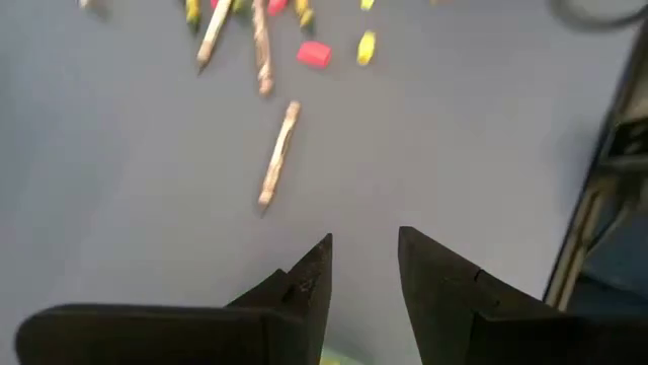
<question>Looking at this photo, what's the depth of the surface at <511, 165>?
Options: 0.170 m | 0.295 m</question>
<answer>0.295 m</answer>
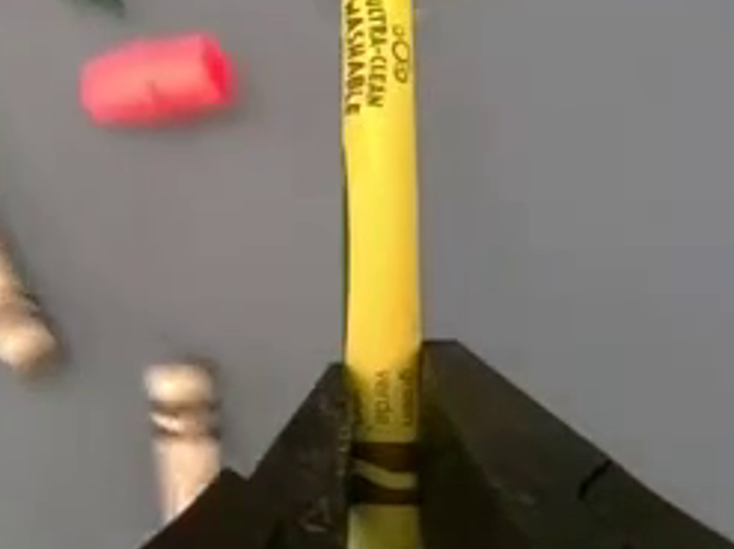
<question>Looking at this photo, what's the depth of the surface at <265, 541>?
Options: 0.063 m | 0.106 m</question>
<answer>0.063 m</answer>
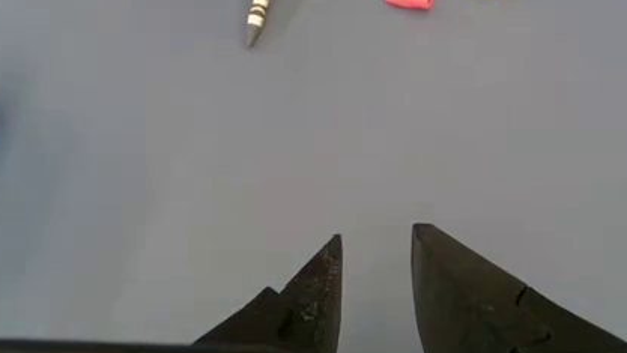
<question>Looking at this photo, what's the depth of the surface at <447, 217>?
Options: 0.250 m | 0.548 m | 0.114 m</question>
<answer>0.250 m</answer>
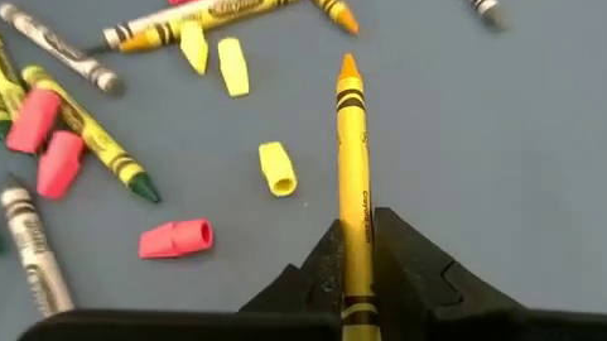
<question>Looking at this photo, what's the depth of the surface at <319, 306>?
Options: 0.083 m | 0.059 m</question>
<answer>0.059 m</answer>
